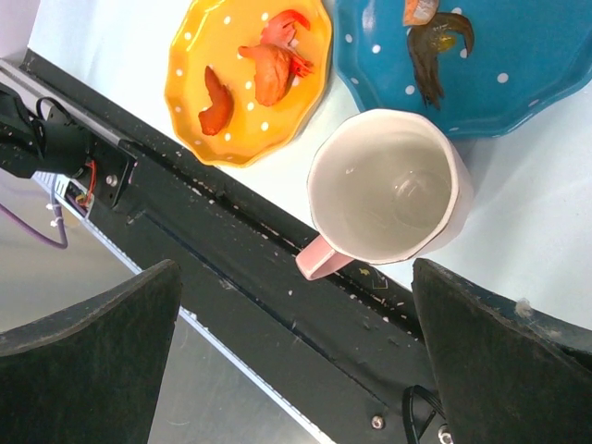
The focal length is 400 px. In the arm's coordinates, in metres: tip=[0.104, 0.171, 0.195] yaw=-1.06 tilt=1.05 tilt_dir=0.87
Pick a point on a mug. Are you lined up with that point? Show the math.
Mug: pixel (390, 191)
Spot straight below the gripper: (368, 263)
Gap right in the picture ~ -0.019 m, after correcting for the viewing angle (in raw pixels, the point is right of the landing spot)
Gap up in the picture ~ 0.051 m
Picture right, in the arm's axes = (cos(yaw), sin(yaw)) = (cos(-1.06), sin(-1.06)) = (0.489, -0.872)
Picture up, in the arm's axes = (-sin(yaw), cos(yaw)) = (0.872, 0.489)
Move = gap right * picture right + gap up * picture up = -0.019 * (0.489, -0.872) + 0.051 * (0.872, 0.489) = (0.035, 0.042) m
Goal = tip + move = (0.104, 0.171) + (0.035, 0.042) = (0.139, 0.213) m
Length of the move = sqrt(0.035**2 + 0.042**2) = 0.055 m
Lined up (within 0.02 m)? 0.055 >= 0.02, so no
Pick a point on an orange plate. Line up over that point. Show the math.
Orange plate: pixel (221, 27)
Spot straight below the gripper: (368, 263)
Gap right in the picture ~ -0.194 m
Gap up in the picture ~ 0.235 m
Picture right, in the arm's axes = (cos(yaw), sin(yaw)) = (cos(-1.06), sin(-1.06)) = (0.489, -0.872)
Picture up, in the arm's axes = (-sin(yaw), cos(yaw)) = (0.872, 0.489)
Move = gap right * picture right + gap up * picture up = -0.194 * (0.489, -0.872) + 0.235 * (0.872, 0.489) = (0.110, 0.284) m
Goal = tip + move = (0.104, 0.171) + (0.110, 0.284) = (0.214, 0.455) m
Length of the move = sqrt(0.110**2 + 0.284**2) = 0.305 m
Lined up before the move (within 0.02 m)? 0.305 >= 0.02, so no
